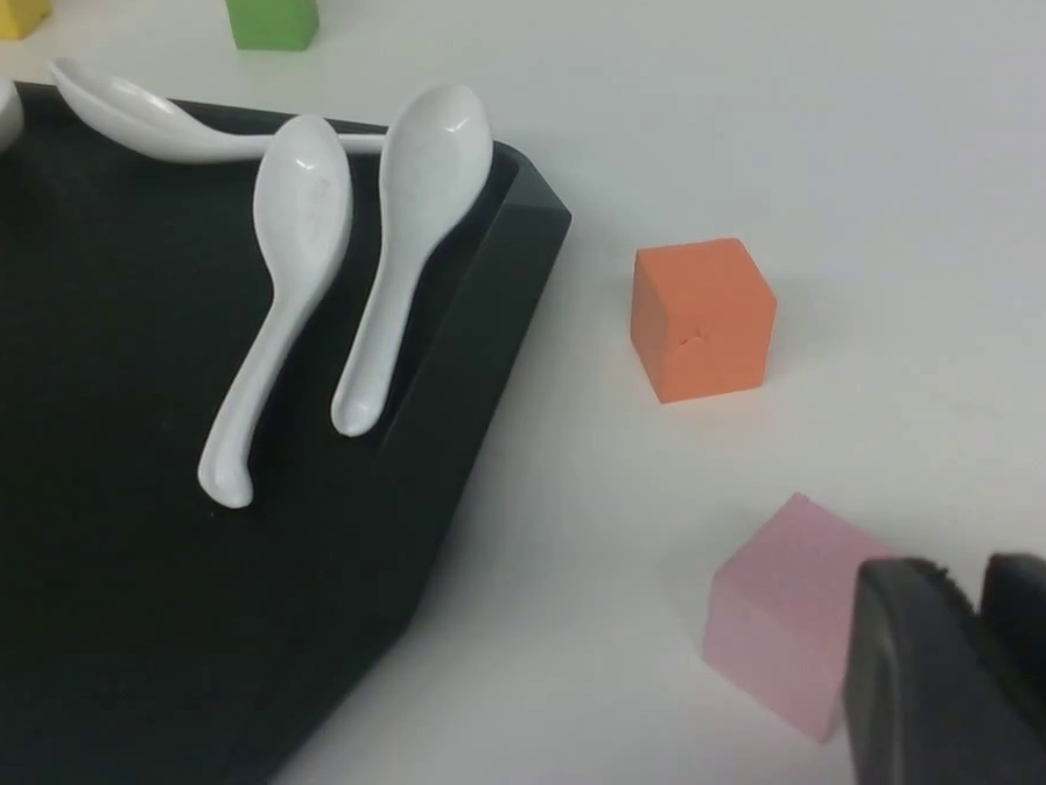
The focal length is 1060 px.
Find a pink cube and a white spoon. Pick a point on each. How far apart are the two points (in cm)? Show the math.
Pink cube: pixel (786, 582), depth ≈ 23.7 cm
White spoon: pixel (113, 104), depth ≈ 42.3 cm
Offset in the image plane ≈ 27.2 cm
Depth offset = 42.3 - 23.7 = 18.6 cm
Straight-line distance = √(offset in the image plane² + depth offset²) = √(27.2² + 18.6²) = 33.0 cm
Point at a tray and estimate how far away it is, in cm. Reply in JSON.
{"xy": [46, 625], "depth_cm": 27.4}
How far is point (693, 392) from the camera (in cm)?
32.9
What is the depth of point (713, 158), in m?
0.437
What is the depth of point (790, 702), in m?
0.244
